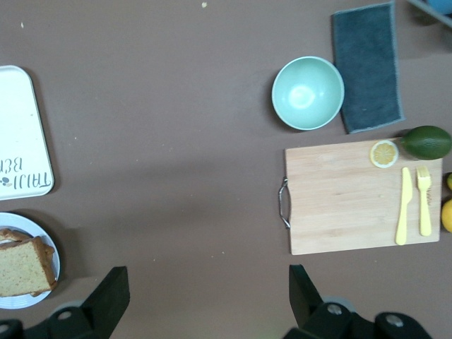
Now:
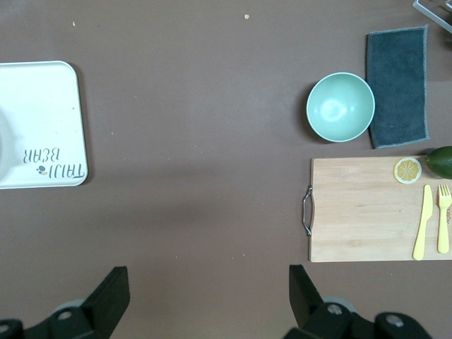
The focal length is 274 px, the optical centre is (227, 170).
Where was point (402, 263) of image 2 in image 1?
[386, 248]
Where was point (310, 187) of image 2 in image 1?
[285, 178]
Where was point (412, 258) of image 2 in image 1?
[394, 243]
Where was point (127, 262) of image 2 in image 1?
[104, 269]
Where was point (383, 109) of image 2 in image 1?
[354, 92]
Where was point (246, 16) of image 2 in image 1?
[204, 4]
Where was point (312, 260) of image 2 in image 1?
[293, 253]
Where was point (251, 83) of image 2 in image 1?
[214, 75]
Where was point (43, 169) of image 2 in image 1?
[7, 180]
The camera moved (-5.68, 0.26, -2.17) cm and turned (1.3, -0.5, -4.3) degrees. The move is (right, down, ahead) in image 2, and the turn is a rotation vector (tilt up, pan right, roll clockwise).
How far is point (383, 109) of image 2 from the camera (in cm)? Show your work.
Same point in image 1: (354, 92)
Lens distortion: small
Without the rotation = (354, 92) rotated by (-1.3, 0.5, 4.3) degrees = (361, 108)
Disparity in x = 361 - 383 = -22 px
Pixels from centre = 361 - 227 = 134 px
Depth = (focal length * move right - pixels from centre * move ahead) / disparity = (274 * (-5.68) - 134 * (-2.17)) / (-22) = (-1556.32 - (-290.78)) / (-22) = -1265.54 / (-22) = 57.5 cm
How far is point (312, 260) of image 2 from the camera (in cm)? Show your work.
Same point in image 1: (293, 253)
Lens distortion: small
Without the rotation = (293, 253) rotated by (-1.3, 0.5, 4.3) degrees = (289, 265)
Disparity in x = 289 - 312 = -23 px
Pixels from centre = 289 - 227 = 62 px
Depth = (focal length * move right - pixels from centre * move ahead) / disparity = (274 * (-5.68) - 62 * (-2.17)) / (-23) = (-1556.32 - (-134.54)) / (-23) = -1421.78 / (-23) = 61.8 cm
